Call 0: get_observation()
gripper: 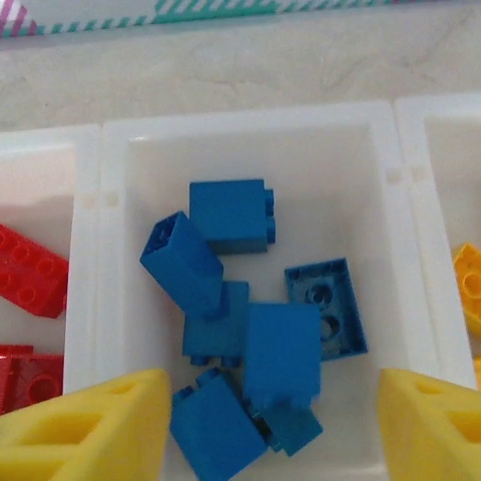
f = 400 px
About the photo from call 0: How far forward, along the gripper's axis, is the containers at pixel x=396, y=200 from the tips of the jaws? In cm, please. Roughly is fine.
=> 8 centimeters
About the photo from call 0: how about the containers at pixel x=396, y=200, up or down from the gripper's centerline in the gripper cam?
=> Up
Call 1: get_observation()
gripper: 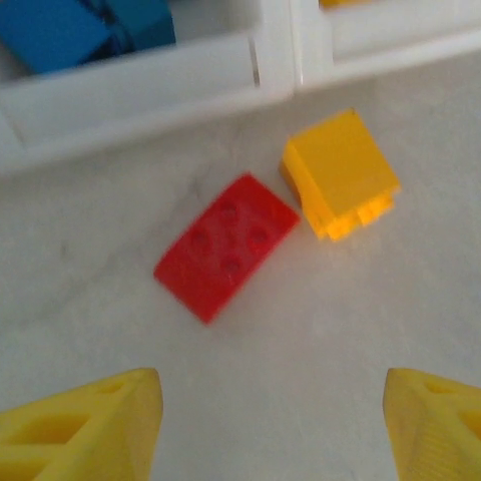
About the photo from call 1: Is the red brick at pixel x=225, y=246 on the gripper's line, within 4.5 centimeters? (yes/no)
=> Yes
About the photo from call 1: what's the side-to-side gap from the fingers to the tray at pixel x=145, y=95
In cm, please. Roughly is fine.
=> Left 5 centimeters
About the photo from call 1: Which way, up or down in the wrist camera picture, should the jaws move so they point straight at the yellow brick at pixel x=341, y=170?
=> Up
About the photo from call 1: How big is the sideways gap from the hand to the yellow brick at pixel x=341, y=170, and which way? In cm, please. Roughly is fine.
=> Right 3 centimeters
